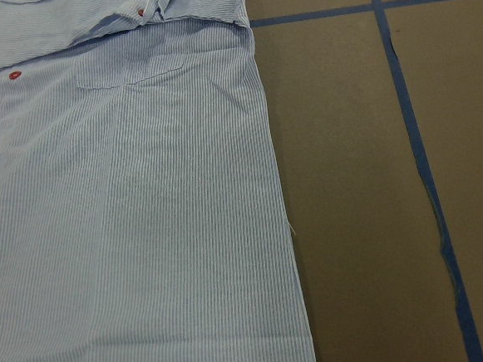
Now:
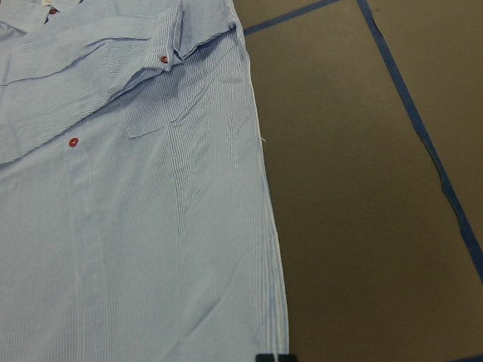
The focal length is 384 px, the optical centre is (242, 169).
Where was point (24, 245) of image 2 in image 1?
out of view
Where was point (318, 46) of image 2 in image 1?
[324, 56]
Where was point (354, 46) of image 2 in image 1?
[364, 64]
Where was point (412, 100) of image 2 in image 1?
[420, 137]
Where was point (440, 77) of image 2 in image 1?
[456, 118]
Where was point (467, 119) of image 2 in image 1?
[481, 172]
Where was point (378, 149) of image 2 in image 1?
[371, 185]
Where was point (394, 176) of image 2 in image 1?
[384, 222]
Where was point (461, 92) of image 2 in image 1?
[479, 140]
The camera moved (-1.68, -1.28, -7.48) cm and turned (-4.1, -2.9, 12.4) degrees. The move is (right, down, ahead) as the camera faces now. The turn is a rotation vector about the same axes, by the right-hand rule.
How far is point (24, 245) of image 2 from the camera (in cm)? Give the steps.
In image 1: out of view, so can't triangulate
Depth ≈ 44.5 cm
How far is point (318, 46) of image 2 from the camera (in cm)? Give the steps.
In image 1: (324, 56)
Lens distortion: small
With the camera's turn undone = (324, 56) rotated by (4.1, 2.9, -12.4) degrees = (316, 6)
Parallax in y = 6 - 46 = -40 px
Pixels from centre = 6 - 169 = -163 px
Depth = (focal length · move down - pixels from centre · move ahead) / parallax = (384 · (-1.28) - (-163) · (-7.48)) / (-40) = (-491.52 - 1219.24) / (-40) = -1710.76 / (-40) = 42.8 cm
